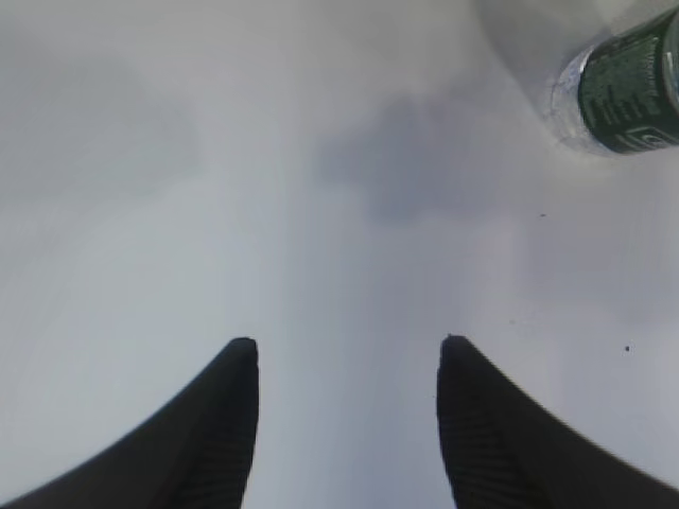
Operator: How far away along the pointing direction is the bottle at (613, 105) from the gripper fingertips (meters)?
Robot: About 0.143m, forward only.
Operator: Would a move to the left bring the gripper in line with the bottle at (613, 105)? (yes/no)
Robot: No.
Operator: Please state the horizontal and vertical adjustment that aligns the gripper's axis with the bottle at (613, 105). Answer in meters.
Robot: You'd move 0.120m right and 0.043m up.
